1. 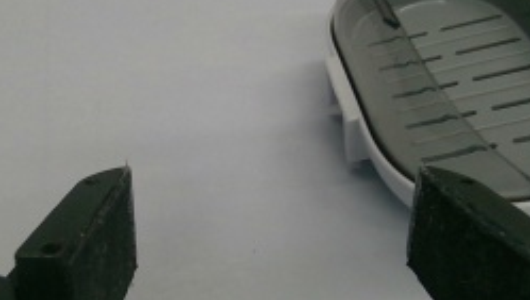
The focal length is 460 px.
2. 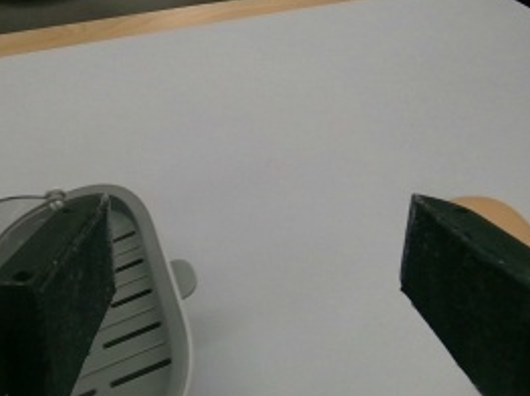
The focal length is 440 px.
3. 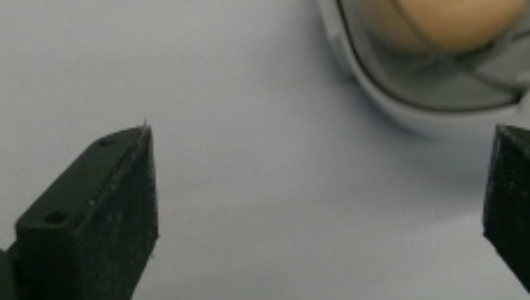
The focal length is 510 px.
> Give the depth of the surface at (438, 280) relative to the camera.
15.3 centimetres
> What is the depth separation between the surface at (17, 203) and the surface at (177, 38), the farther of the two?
4.3 centimetres
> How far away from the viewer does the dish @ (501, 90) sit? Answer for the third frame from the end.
18.5 centimetres
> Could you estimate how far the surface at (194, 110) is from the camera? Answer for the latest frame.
17.9 centimetres
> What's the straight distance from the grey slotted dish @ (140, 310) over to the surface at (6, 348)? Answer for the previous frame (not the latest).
12.4 centimetres
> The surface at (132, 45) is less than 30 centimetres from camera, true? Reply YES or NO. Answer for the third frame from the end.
YES
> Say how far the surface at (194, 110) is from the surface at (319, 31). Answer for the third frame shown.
6.4 centimetres
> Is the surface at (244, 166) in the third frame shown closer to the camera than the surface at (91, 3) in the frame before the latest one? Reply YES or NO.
YES
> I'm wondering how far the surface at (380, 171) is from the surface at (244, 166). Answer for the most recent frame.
4.6 centimetres
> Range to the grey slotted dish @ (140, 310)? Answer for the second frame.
18.4 centimetres
